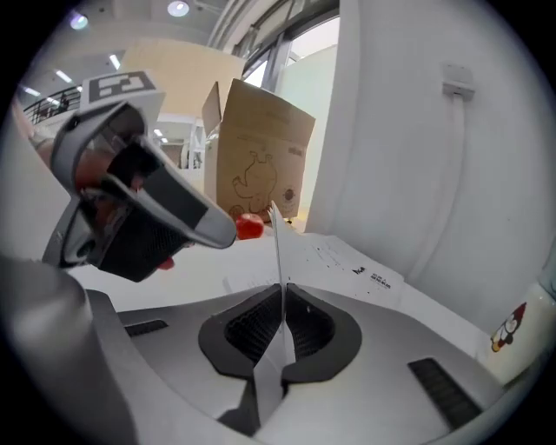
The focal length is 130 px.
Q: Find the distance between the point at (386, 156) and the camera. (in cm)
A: About 26 cm.
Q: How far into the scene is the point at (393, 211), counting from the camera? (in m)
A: Estimated at 0.27 m.
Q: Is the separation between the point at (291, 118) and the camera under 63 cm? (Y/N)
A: Y
